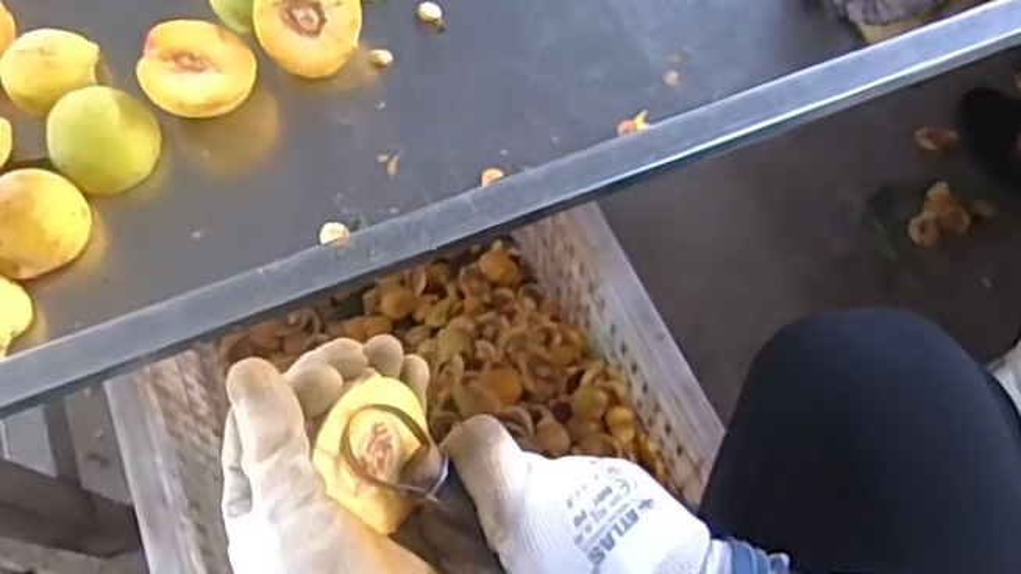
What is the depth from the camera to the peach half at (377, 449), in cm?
34.3
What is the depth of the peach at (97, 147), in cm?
48.6
